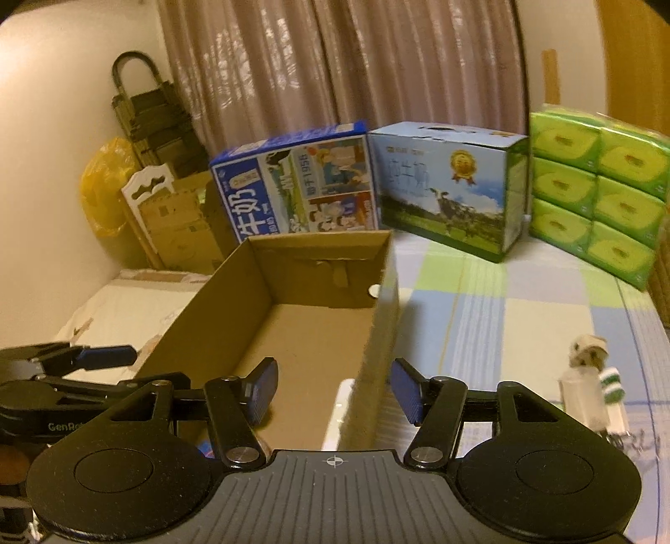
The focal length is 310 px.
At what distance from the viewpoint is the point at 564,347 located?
32.5 cm

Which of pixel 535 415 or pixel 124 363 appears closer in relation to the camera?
pixel 535 415

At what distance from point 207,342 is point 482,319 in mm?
365

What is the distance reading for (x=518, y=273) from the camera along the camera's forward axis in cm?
45.4

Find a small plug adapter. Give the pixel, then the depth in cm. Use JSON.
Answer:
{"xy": [589, 350], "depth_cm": 27.0}

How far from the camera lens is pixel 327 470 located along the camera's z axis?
0.171 ft

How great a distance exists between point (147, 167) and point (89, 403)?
1.556 metres

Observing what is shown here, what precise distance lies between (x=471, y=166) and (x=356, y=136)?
0.605ft

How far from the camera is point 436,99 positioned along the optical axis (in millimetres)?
1141

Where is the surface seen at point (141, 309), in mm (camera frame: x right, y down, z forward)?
(-785, 82, 1111)

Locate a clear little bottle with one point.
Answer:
(584, 396)

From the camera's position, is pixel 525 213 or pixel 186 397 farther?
pixel 525 213

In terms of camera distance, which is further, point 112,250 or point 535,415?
point 112,250

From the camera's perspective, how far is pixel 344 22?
1.017 metres

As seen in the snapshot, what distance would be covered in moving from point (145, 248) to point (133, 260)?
265 millimetres

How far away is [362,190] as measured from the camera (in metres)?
0.515

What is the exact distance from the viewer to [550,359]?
31.9cm

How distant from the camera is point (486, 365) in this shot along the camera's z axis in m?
0.341

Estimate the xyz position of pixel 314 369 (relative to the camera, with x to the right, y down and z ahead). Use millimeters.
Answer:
(-24, 102, 392)
